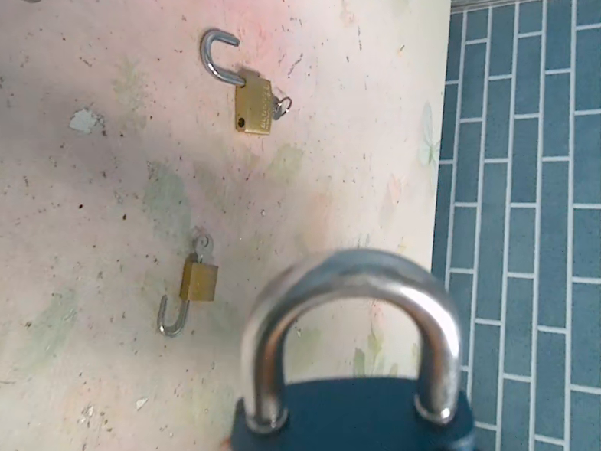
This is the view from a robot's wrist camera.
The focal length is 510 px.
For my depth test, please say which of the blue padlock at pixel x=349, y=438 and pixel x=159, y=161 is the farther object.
Looks like pixel x=159, y=161.
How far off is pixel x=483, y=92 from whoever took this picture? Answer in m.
0.760 meters.
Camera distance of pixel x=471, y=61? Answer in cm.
About 77.6 centimeters from the camera.
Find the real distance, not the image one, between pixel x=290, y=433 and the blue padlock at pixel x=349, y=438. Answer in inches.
0.3 inches
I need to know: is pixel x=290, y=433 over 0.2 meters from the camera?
No
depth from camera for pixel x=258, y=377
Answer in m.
It's about 0.076 meters away.
